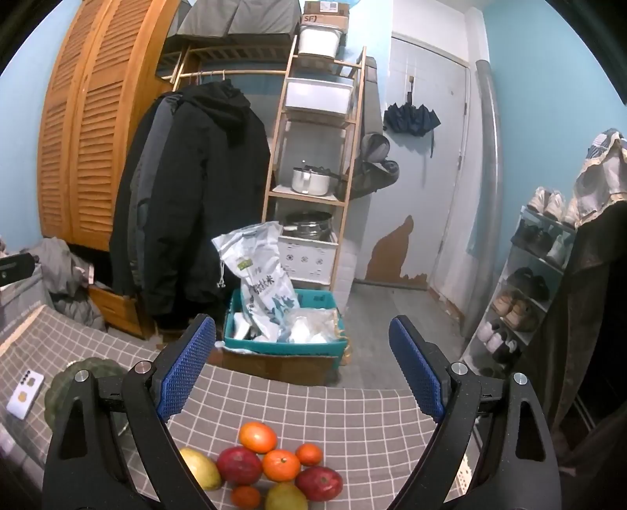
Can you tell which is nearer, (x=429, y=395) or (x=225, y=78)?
(x=429, y=395)

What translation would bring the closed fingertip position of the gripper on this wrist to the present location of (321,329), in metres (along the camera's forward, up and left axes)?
(0.553, -0.186, -0.050)

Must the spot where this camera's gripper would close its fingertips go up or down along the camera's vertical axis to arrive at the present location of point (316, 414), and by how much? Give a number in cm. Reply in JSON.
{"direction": "down", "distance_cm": 28.2}

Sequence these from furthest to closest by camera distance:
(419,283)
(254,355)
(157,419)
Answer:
(419,283), (254,355), (157,419)

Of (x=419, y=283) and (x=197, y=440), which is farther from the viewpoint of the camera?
(x=419, y=283)

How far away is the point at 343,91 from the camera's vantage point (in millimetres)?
667

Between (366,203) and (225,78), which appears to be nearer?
(225,78)

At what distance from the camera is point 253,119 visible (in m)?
0.881

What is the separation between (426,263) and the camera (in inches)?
69.98

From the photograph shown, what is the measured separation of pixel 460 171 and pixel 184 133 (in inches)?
71.58

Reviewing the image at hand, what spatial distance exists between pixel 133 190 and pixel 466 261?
76.52 inches

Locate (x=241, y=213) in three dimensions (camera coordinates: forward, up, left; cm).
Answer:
(75.9, 13.0, 20.1)

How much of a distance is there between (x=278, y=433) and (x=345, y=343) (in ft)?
1.113

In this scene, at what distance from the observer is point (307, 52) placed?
0.692 meters

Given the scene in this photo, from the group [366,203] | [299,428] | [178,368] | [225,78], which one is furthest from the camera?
[366,203]

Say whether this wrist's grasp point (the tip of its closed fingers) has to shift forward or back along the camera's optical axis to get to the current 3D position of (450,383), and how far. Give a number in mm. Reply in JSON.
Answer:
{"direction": "back", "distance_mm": 66}

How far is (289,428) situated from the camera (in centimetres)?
37.2

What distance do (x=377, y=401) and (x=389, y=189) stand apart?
57.28 inches

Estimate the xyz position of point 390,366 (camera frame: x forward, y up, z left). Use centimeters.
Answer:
(103.0, -54.6, -42.4)

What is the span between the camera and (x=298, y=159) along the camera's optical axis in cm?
106.3

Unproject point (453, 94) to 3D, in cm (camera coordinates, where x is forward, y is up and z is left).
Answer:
(128.9, 122.0, -115.0)

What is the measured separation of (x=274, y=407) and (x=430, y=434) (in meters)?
0.328

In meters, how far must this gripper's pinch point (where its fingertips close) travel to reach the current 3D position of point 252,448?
0.329

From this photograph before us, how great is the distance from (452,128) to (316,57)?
1.278m

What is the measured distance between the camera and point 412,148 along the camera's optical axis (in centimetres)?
146.6

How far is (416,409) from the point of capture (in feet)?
1.311

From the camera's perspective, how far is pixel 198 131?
23.91 inches
